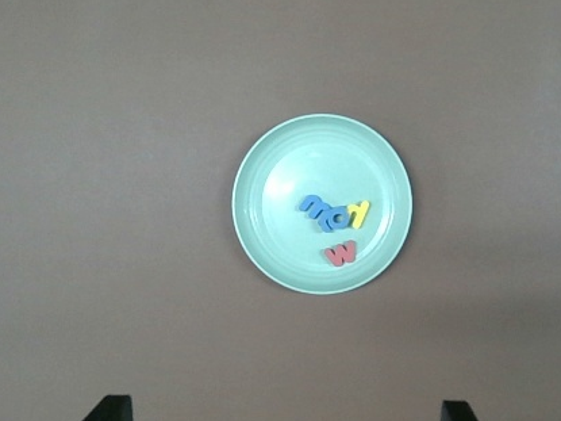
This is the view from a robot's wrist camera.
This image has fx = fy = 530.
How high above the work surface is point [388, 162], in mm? 20 mm
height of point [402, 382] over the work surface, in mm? 0 mm
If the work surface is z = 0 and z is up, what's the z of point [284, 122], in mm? 26 mm
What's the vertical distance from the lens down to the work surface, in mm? 609 mm
